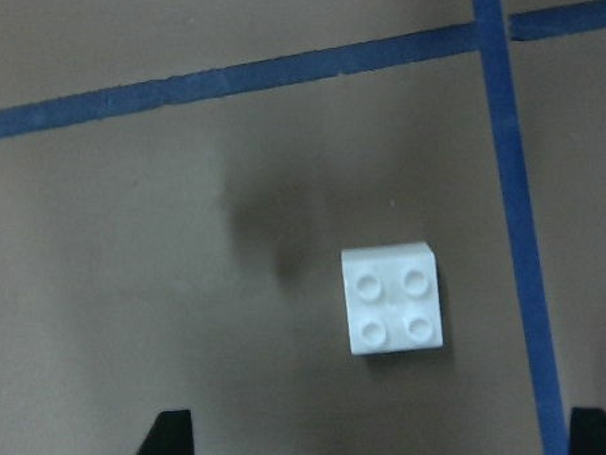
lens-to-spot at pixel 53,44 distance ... 21.9 cm.
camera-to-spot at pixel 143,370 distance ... 23.7 cm.
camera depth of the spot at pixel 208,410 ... 23.8 cm.
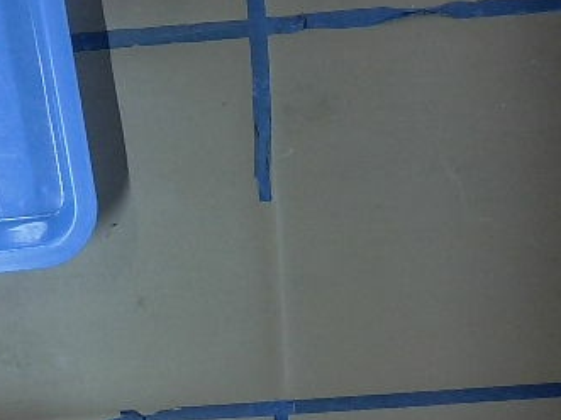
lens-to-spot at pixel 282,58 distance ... 44.7 cm.
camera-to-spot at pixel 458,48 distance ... 45.1 cm.
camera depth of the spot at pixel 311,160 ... 46.4 cm.
